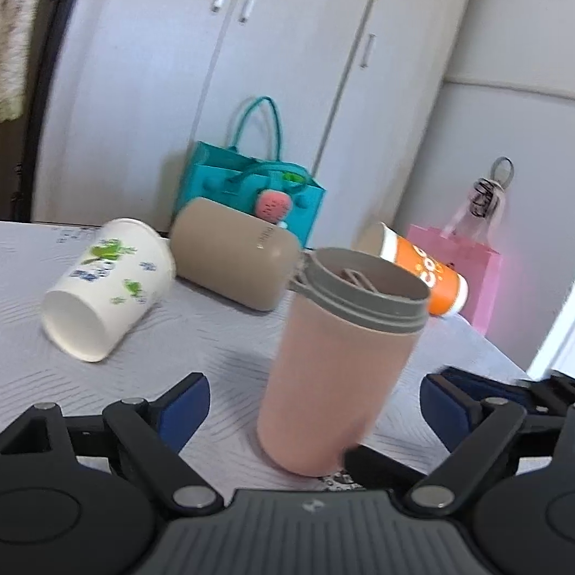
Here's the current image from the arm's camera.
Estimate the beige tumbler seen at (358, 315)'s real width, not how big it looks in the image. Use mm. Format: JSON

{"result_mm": 56}

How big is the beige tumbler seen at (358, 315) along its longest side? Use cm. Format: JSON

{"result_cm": 11.7}

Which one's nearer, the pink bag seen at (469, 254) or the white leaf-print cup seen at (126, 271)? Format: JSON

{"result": "white leaf-print cup"}

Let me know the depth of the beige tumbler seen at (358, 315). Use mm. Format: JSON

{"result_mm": 157}

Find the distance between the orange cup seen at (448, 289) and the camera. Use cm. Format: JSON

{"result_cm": 46.2}

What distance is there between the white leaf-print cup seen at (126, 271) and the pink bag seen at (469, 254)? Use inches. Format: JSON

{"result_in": 34.1}

